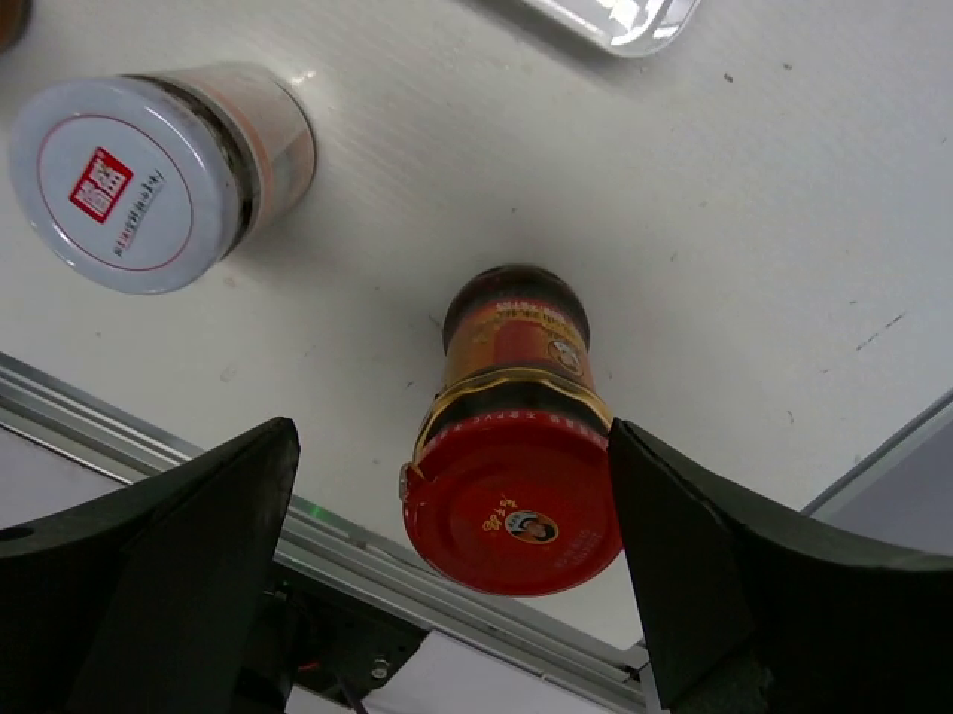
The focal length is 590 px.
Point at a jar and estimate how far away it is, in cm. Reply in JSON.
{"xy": [146, 174], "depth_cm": 16.2}
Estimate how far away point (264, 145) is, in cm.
19.5
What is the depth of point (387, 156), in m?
0.248
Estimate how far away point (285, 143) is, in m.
0.212
